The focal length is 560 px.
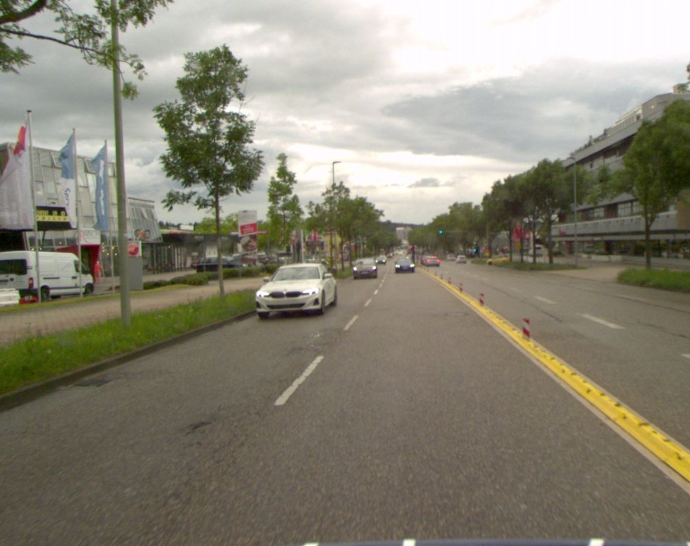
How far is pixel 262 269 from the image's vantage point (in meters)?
46.7

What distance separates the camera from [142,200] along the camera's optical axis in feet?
211

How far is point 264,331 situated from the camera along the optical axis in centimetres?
1338

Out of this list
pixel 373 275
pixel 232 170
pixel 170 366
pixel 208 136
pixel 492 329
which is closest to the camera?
pixel 170 366

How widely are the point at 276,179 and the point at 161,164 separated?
34.5 ft

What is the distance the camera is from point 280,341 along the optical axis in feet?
38.7

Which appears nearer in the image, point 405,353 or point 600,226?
point 405,353

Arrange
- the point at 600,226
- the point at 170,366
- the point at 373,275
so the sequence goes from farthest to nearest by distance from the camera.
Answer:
the point at 600,226 → the point at 373,275 → the point at 170,366

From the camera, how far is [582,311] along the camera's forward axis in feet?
46.4

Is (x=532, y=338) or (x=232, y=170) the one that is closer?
(x=532, y=338)

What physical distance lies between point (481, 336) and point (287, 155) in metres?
17.7

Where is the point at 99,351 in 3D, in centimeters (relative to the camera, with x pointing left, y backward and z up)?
(391, -967, -127)

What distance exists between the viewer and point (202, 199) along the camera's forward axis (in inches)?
682

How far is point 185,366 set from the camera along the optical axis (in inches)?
382

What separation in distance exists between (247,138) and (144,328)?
22.0 feet

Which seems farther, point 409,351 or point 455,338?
point 455,338

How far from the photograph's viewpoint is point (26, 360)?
7.87m

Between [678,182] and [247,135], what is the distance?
2105cm

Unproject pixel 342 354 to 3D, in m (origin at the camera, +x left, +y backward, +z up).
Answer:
(-0.03, -9.74, -1.41)

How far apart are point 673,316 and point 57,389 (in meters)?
13.1

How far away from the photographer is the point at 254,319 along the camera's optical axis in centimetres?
1691

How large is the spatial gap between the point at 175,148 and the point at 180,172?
700 mm

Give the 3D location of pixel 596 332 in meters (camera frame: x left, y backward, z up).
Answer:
(-5.04, -10.52, -1.18)
